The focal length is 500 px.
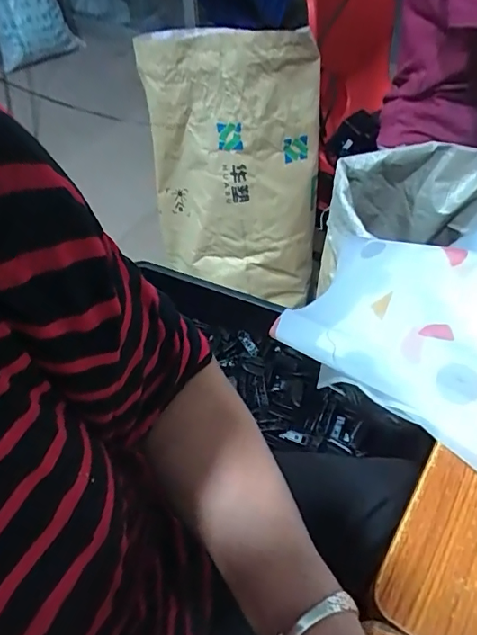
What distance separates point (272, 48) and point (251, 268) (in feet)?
1.191

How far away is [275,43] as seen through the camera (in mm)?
719

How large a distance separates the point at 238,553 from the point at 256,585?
0.019 m

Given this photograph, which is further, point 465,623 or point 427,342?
point 427,342

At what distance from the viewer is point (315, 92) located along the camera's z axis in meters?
0.778

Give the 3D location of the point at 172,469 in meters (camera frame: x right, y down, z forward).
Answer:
(-0.042, 0.096, 0.318)

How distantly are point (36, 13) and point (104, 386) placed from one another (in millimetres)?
2351

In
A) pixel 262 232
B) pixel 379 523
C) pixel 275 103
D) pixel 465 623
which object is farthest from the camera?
pixel 262 232

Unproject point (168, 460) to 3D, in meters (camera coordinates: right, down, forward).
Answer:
(-0.045, 0.091, 0.321)

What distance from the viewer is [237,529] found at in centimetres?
28.6

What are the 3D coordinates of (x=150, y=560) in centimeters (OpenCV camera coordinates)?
(-6.4, 17.8, 36.7)

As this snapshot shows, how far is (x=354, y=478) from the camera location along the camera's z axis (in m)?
0.510

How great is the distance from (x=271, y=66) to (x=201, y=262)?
362 millimetres

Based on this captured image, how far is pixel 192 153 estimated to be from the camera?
2.784ft

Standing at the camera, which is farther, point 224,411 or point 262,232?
point 262,232

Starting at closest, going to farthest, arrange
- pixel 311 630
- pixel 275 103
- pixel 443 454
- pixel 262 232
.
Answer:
pixel 311 630, pixel 443 454, pixel 275 103, pixel 262 232

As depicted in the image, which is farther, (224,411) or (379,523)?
(379,523)

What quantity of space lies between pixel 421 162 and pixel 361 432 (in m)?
0.419

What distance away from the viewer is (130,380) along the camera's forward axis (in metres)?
0.291

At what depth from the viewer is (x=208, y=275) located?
954mm

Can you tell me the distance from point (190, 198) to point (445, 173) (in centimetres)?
42.6

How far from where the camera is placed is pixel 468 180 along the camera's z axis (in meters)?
0.756

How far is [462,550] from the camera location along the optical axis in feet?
1.083
